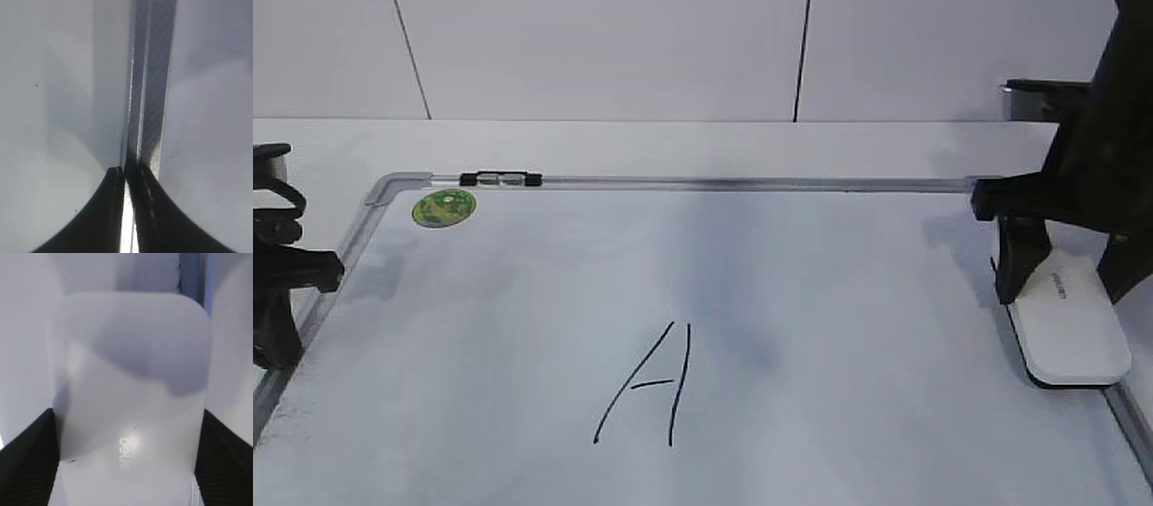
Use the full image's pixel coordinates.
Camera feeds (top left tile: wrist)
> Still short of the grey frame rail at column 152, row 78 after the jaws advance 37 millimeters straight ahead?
No.
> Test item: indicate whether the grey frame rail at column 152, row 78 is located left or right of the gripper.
Right.
